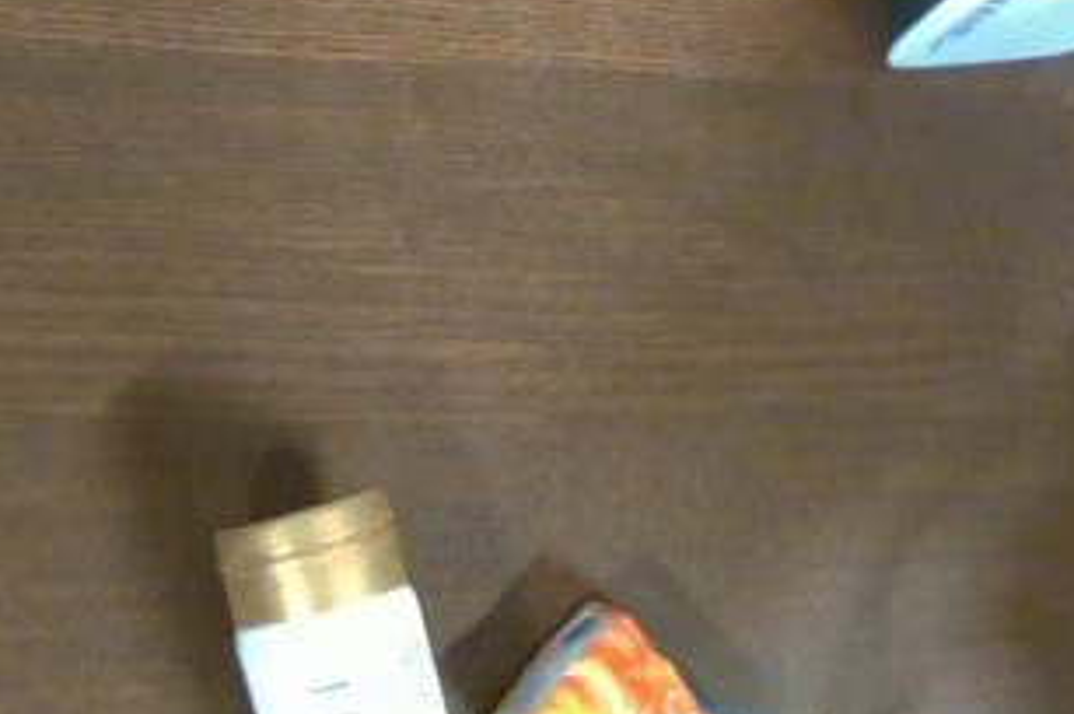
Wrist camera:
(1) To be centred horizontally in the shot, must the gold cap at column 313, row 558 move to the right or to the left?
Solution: Right
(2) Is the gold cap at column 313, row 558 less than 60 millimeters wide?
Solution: Yes
